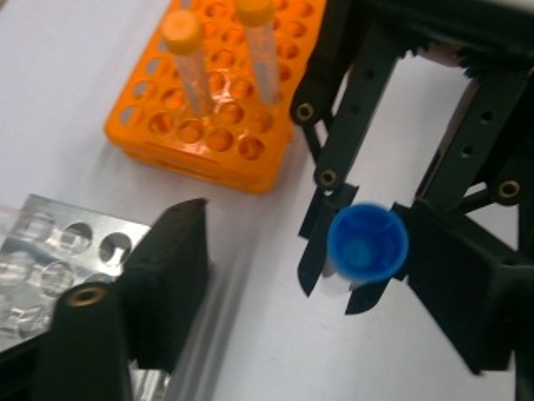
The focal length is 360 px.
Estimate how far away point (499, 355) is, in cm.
7.1
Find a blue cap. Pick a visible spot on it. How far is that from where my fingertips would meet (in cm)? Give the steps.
Where the fingertips would meet: pixel (308, 221), depth ≈ 11.2 cm
Blue cap: pixel (367, 243), depth ≈ 10.9 cm
Ahead = object depth − fingertip depth = 10.9 − 11.2 = -0.3 cm
Right of the fingertips ≈ 1.8 cm
Down from the fingertips ≈ 0.6 cm
Straight-line distance = √(ahead² + right² + down²) = √((-0.3)² + 1.8² + 0.6²) = 1.9 cm
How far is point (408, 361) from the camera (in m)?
0.247
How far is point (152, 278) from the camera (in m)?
0.070
